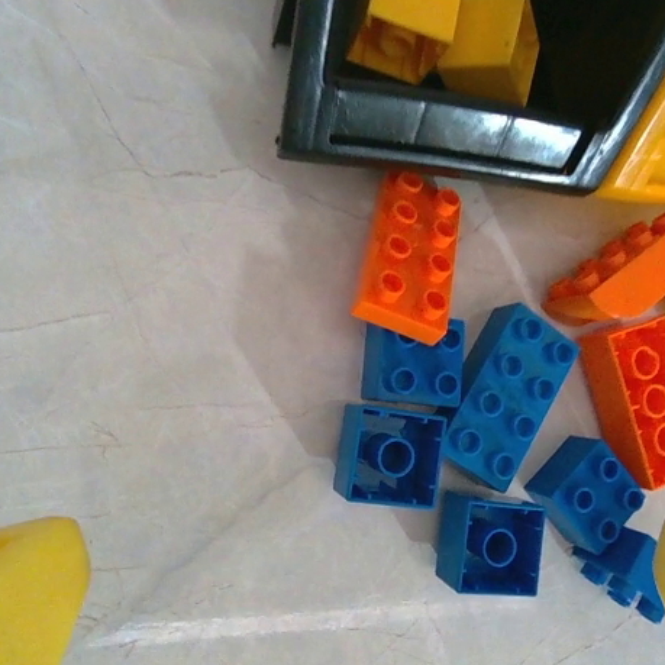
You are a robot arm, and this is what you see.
the loose lego longest dimension ... 62 millimetres
3D dist the loose lego at (509, 396) to the tabletop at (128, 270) ... 141 millimetres
estimated width of the loose lego ... 35 millimetres
